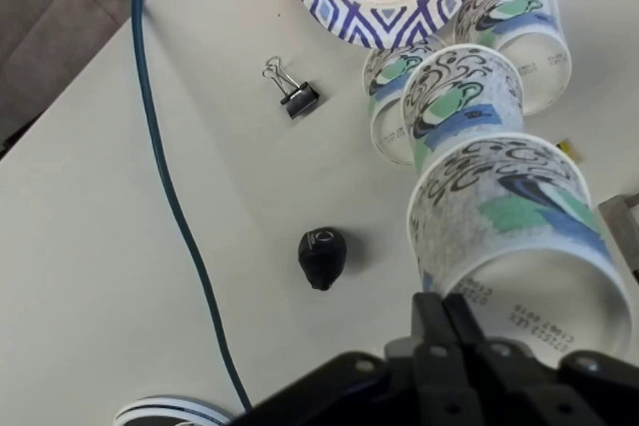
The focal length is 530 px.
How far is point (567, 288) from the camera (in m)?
0.176
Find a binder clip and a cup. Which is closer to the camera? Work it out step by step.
Binder clip: pixel (300, 100), depth ≈ 50.4 cm
Cup: pixel (507, 244), depth ≈ 16.8 cm
Depths: 16.8 < 50.4
Closer to the camera: cup
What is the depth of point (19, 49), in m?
1.388
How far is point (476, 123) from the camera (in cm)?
29.1
